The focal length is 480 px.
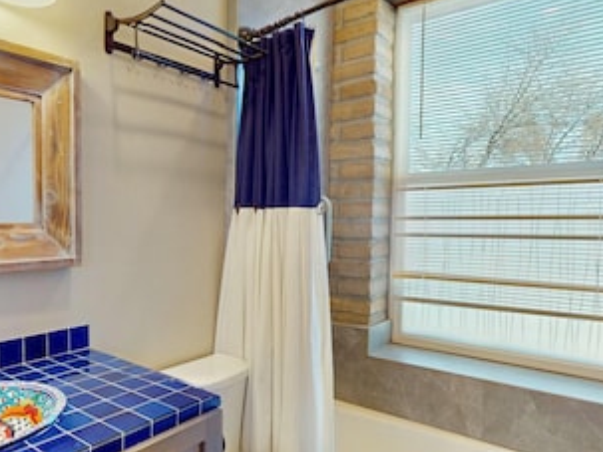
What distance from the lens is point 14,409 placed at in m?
0.97

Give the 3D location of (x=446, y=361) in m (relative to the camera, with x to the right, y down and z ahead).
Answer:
(0.60, 0.61, 2.42)

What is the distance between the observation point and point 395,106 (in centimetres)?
263

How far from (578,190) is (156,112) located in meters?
1.68

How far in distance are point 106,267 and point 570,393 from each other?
1801 millimetres

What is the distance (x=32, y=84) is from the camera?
119 cm

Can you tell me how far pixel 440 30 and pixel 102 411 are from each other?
2.28 m

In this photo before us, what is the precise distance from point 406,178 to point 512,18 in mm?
764

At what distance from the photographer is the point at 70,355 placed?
1.30m

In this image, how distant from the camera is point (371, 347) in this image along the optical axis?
246cm

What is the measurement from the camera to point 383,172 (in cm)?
255

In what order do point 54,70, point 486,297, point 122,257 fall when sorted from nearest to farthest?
point 54,70, point 122,257, point 486,297

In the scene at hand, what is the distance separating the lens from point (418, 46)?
8.48ft

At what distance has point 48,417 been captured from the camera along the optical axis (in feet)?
2.92

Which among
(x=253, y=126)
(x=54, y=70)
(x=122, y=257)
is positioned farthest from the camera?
(x=253, y=126)

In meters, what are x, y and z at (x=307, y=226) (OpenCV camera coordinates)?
(0.00, 0.00, 1.76)

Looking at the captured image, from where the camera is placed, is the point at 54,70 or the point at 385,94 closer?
the point at 54,70

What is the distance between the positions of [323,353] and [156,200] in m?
0.81

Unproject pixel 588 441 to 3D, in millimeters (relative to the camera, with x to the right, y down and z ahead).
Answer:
(989, 792, 2107)

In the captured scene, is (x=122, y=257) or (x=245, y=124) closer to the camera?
(x=122, y=257)

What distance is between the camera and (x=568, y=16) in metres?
2.30

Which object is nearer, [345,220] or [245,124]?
[245,124]

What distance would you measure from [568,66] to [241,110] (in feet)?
4.28
